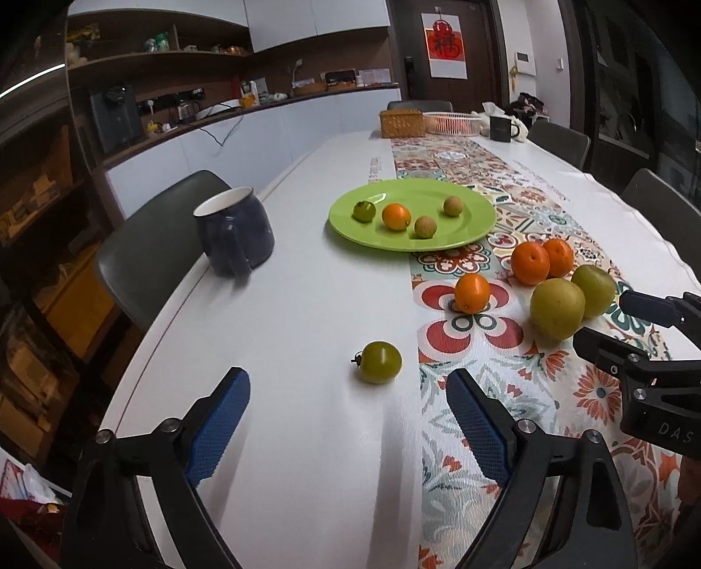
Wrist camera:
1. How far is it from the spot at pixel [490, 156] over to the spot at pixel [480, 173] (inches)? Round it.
8 in
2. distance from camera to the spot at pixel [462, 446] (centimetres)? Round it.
14 cm
